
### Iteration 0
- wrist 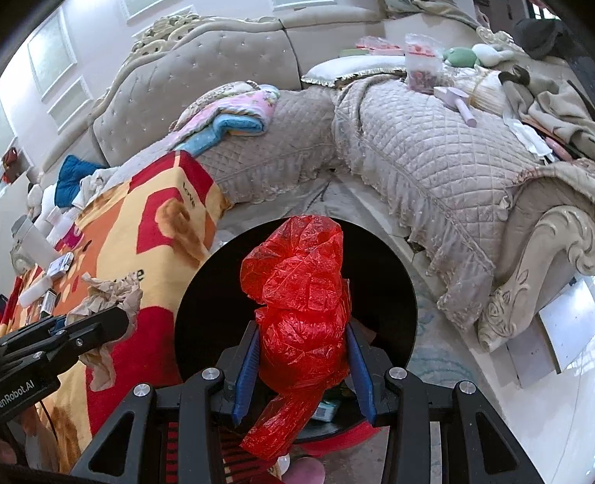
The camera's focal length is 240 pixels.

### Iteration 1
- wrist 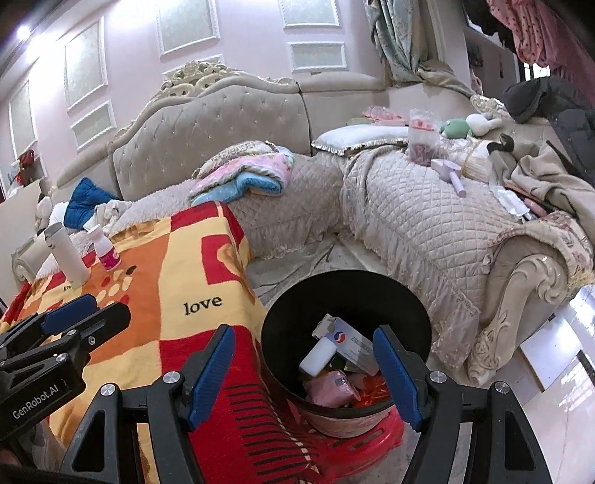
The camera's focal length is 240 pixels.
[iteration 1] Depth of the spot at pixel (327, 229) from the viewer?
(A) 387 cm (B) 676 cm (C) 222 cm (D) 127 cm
D
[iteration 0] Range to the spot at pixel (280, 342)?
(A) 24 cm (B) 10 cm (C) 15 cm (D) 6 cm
B
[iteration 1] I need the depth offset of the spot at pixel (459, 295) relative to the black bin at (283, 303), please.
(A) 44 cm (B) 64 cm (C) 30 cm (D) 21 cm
D
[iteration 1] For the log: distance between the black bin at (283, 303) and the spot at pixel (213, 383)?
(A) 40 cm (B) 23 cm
B
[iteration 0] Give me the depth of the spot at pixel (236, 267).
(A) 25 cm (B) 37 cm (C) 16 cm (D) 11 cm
A
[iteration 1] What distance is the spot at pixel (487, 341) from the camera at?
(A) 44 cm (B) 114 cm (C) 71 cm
A
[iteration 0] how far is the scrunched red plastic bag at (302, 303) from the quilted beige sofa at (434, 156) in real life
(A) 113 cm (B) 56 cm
B
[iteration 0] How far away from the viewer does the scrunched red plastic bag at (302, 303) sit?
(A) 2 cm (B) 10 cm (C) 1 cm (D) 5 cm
B
